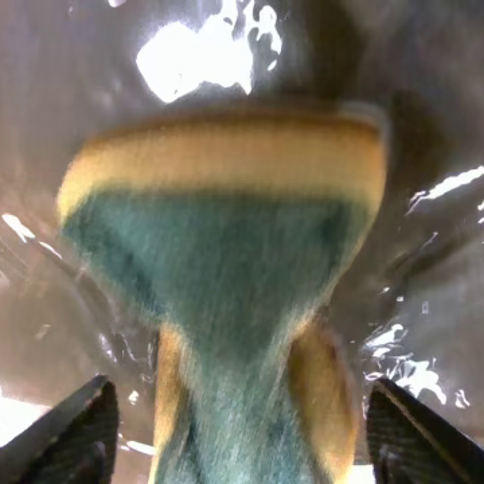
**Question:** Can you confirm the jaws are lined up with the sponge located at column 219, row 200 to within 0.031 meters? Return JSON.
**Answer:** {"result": false}

